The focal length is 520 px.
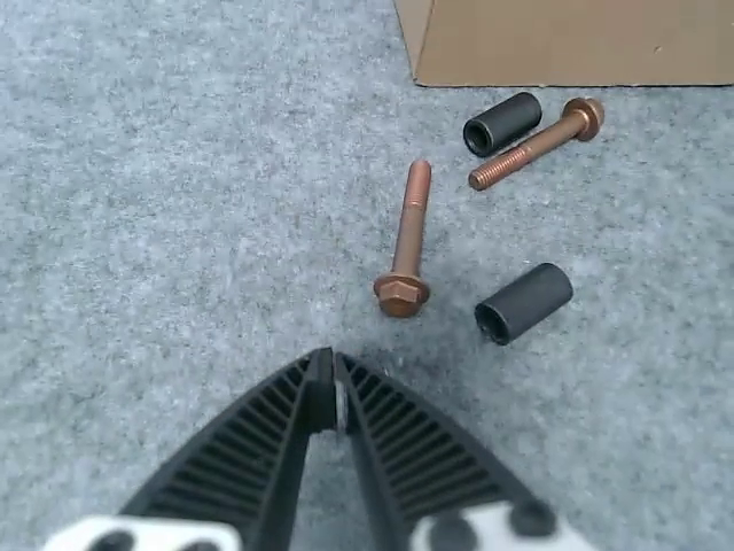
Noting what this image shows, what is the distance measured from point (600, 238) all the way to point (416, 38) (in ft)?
0.410

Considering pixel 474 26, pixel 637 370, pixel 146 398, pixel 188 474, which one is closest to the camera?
pixel 188 474

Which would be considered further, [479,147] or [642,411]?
[479,147]

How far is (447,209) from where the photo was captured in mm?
224

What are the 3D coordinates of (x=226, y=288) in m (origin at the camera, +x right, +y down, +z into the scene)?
(-0.052, 0.005, 0.195)

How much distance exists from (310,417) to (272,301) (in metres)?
0.086

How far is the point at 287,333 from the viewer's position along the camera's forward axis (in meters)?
0.189

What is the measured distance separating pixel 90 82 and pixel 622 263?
24.9cm

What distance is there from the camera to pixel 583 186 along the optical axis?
0.239m

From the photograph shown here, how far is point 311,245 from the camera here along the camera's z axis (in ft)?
0.684

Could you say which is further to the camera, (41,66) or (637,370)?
(41,66)

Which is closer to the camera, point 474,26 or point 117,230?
point 117,230

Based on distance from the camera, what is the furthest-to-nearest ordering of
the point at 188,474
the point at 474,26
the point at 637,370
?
the point at 474,26, the point at 637,370, the point at 188,474

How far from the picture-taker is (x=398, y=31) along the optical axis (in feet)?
0.913

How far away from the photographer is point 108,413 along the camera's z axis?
0.170 metres

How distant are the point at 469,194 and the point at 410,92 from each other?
2.58 inches

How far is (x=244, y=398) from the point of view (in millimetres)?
109

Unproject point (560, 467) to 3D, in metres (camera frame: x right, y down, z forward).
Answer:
(0.067, 0.065, 0.177)

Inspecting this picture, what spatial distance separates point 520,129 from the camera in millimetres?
236

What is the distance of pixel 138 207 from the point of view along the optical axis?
209 mm

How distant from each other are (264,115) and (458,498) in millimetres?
201

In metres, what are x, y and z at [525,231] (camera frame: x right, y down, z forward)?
(0.069, -0.019, 0.223)

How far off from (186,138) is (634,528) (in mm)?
227
